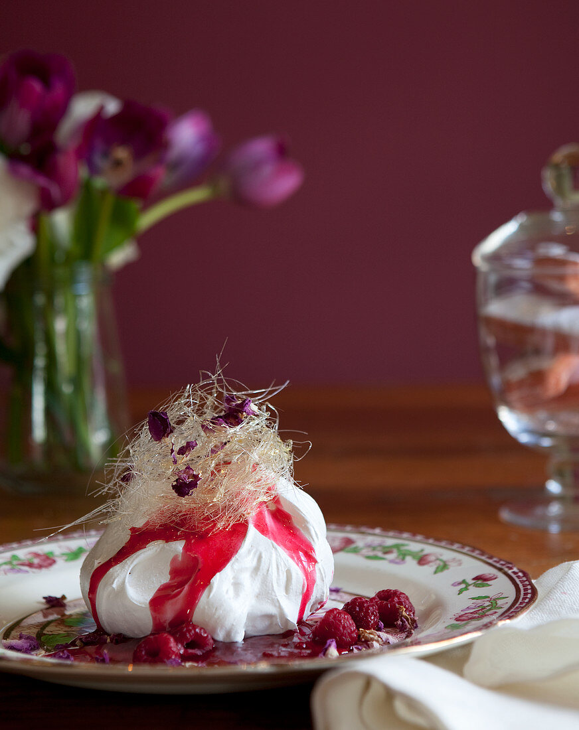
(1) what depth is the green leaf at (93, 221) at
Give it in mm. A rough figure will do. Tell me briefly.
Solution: 936 millimetres, roughly.
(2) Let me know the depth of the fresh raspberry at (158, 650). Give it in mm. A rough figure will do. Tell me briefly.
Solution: Maybe 534 millimetres.
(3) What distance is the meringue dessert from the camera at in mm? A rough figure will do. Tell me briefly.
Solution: Looks like 587 millimetres.
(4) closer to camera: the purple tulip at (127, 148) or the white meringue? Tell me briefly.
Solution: Looks like the white meringue.
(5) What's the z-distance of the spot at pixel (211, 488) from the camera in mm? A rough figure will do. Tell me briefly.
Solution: 605 millimetres from the camera.
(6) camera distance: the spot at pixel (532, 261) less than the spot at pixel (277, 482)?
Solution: no
